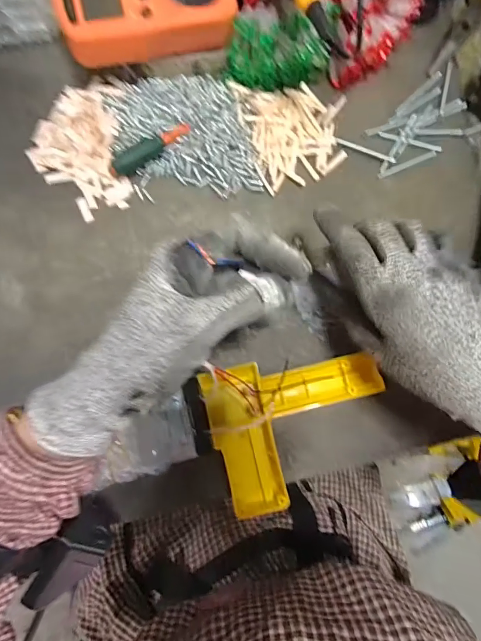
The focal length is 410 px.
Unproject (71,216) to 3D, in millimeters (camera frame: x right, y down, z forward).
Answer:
(-141, -86, 337)

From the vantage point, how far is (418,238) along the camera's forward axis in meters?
0.276

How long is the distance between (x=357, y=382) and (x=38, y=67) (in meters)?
0.376

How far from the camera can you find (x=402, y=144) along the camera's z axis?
0.380 m

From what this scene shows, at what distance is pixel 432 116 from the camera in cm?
38.6

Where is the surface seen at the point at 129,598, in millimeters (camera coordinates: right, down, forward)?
(-119, 299, 435)

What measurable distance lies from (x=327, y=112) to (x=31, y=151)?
262mm

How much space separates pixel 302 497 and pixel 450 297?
1.085 feet

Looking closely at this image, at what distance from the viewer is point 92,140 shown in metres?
0.332

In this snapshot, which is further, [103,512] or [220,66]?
[220,66]

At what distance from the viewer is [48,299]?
33.5 cm

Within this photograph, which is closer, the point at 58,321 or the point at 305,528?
the point at 58,321

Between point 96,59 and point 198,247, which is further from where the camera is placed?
point 96,59

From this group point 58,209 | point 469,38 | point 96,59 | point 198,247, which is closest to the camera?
point 198,247

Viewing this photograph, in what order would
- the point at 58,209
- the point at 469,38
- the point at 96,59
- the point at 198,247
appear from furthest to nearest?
the point at 469,38 → the point at 58,209 → the point at 96,59 → the point at 198,247

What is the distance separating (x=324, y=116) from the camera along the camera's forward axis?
0.374 m

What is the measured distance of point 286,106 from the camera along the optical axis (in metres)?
0.365

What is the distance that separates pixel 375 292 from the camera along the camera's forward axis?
261 millimetres

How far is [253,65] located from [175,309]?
0.257 meters

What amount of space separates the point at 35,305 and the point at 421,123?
384 millimetres

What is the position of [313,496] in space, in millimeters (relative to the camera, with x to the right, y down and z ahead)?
(90, 216, 499)

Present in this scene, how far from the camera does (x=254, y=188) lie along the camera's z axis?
0.362 metres

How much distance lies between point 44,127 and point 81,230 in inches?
3.52
